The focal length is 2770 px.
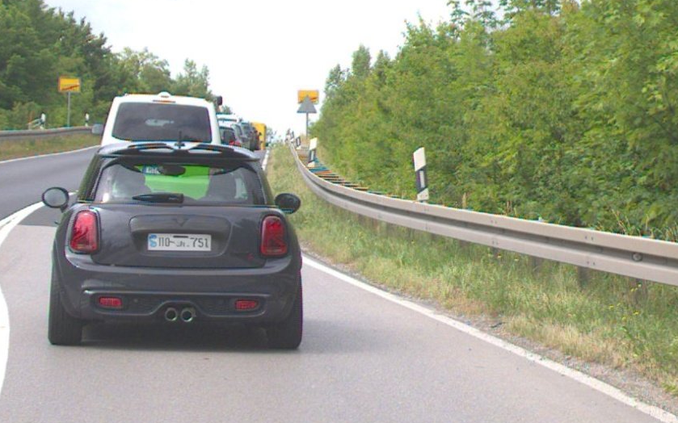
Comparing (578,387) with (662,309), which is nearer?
(578,387)

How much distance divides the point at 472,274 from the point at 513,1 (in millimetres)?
14662

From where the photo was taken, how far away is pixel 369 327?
21.4 m

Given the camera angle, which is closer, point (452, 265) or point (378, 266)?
point (452, 265)

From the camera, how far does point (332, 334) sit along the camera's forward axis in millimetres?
20268

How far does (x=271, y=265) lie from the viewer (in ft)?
59.4

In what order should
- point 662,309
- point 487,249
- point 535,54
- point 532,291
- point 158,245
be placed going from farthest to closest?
1. point 535,54
2. point 487,249
3. point 532,291
4. point 662,309
5. point 158,245

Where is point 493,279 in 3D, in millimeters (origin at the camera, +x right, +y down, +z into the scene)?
(1403, 617, 25215)

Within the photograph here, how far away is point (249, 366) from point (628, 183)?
11941 millimetres

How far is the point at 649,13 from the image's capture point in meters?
27.3

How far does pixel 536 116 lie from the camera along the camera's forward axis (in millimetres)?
34523

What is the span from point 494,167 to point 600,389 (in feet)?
60.6

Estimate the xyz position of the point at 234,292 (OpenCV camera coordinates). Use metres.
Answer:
(-0.69, 0.53, 18.20)

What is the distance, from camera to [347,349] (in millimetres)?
19342

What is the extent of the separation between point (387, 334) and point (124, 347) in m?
2.41

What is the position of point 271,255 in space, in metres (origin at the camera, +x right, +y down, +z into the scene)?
(-0.44, 0.29, 18.31)

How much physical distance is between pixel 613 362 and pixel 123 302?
128 inches

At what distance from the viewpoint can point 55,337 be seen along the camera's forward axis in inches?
763

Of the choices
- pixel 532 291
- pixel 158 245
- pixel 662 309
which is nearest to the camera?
pixel 158 245

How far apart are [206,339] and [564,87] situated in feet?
49.6

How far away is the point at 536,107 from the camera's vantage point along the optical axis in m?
34.1

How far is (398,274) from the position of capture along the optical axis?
28.3m

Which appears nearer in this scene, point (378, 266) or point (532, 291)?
point (532, 291)
